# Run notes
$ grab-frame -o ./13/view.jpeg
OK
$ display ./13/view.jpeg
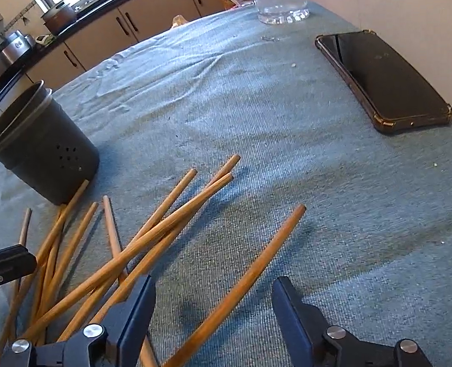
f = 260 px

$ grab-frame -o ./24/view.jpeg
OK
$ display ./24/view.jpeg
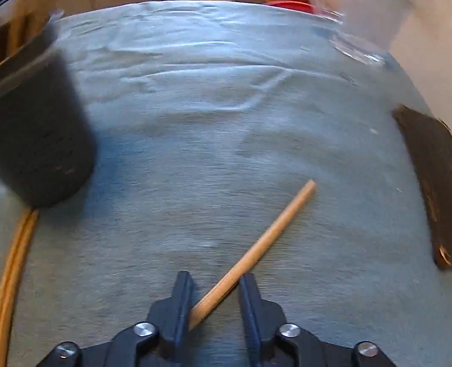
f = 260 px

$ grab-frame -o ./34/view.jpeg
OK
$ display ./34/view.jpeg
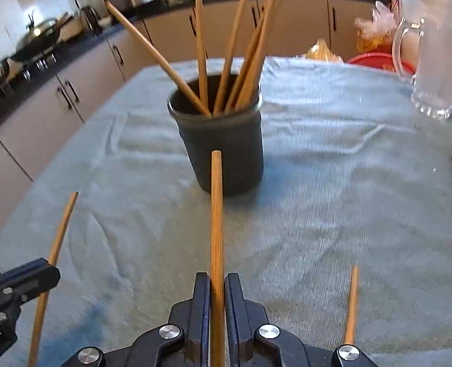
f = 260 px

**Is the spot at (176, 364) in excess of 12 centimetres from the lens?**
No.

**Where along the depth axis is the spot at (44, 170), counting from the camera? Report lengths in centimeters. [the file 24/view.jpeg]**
Approx. 12.0 centimetres.

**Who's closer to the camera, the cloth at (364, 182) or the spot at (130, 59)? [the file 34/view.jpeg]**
The cloth at (364, 182).

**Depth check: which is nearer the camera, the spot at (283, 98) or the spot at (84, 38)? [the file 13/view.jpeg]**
The spot at (283, 98).

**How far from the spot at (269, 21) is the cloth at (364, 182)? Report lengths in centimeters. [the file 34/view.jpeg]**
Approx. 18.0 centimetres.

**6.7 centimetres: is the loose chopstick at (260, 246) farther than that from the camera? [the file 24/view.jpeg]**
Yes.

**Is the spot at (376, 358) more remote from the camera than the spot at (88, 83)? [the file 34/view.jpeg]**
No.

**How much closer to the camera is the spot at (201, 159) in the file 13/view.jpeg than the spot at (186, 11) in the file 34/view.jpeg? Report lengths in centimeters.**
105.7 centimetres.

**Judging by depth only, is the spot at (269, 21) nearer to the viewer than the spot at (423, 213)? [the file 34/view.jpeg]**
Yes.

